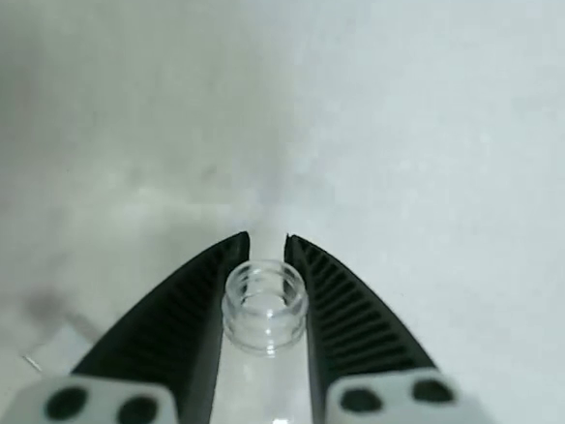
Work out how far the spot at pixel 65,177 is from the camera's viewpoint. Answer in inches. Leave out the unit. 5.4
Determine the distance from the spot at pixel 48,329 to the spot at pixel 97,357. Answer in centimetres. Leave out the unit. 9.0
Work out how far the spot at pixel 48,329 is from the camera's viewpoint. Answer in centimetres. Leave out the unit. 16.2
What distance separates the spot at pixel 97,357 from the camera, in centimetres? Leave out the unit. 8.7
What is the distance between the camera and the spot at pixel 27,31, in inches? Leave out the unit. 4.7
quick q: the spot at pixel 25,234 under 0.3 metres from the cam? Yes.
